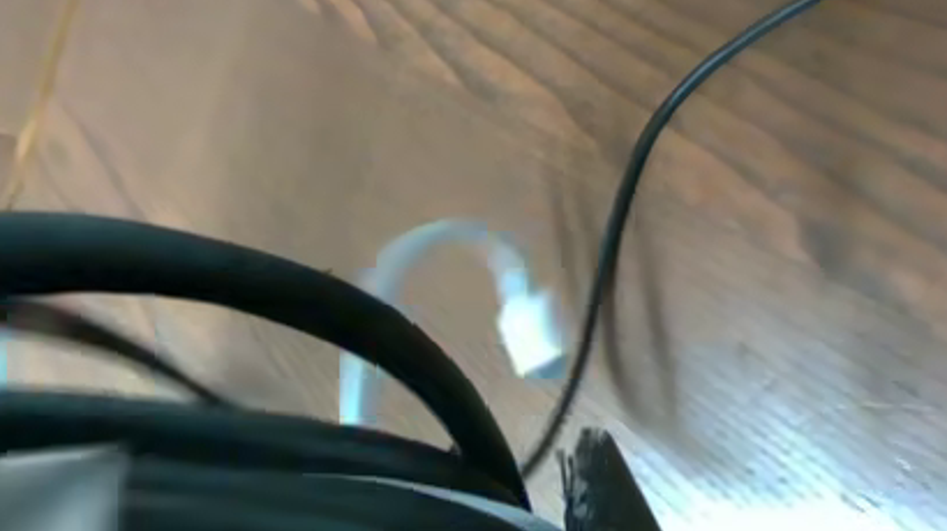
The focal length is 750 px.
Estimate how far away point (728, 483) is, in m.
0.228
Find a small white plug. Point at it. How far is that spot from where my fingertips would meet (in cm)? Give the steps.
Where the fingertips would meet: pixel (516, 511), depth ~ 9.5 cm
Small white plug: pixel (532, 333), depth ~ 28.7 cm
Ahead = object depth - fingertip depth = 28.7 - 9.5 = 19.2 cm
Right of the fingertips ~ 0.6 cm
Down from the fingertips ~ 0.2 cm
Distance = sqrt(ahead**2 + right**2 + down**2) = sqrt(19.2**2 + 0.6**2 + 0.2**2) = 19.2 cm
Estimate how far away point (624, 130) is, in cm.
27.0
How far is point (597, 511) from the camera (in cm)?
7.1
